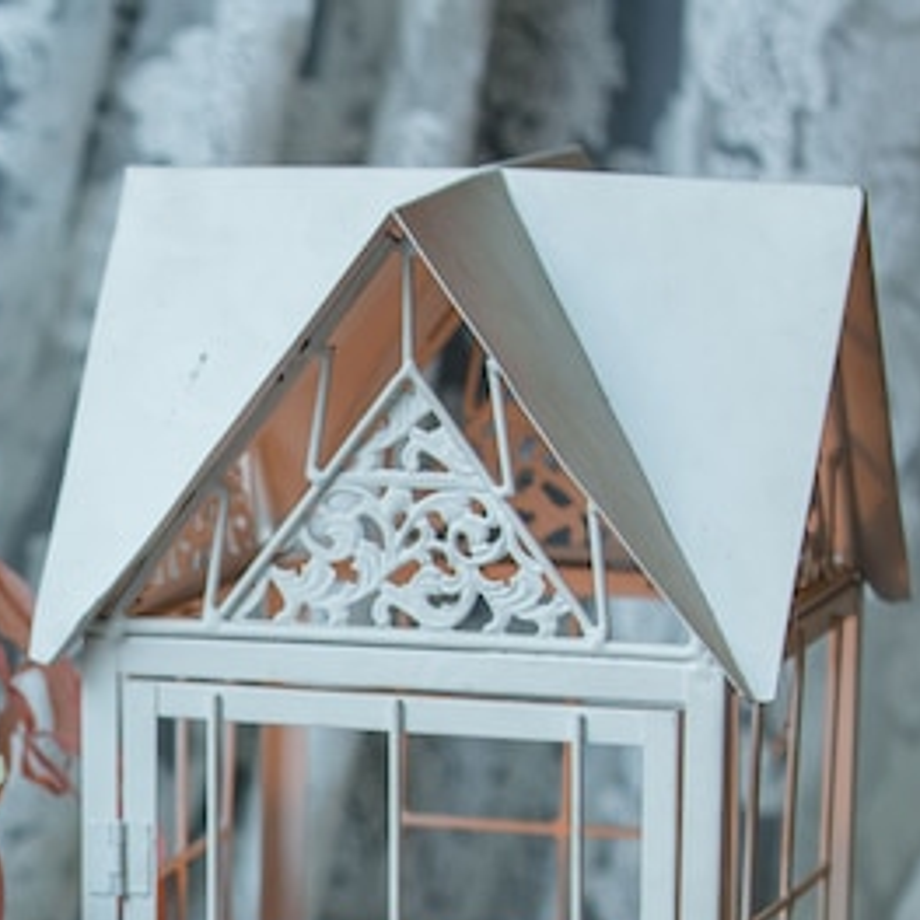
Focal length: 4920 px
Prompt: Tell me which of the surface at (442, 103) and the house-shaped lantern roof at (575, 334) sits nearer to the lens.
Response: the house-shaped lantern roof at (575, 334)

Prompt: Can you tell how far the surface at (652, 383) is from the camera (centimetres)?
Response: 98.1 cm

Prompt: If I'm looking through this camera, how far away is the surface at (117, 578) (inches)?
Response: 40.0 in

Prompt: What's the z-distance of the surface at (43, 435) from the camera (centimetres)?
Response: 132.7 cm

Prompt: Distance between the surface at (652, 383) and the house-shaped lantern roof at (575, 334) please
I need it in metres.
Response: 0.019 m

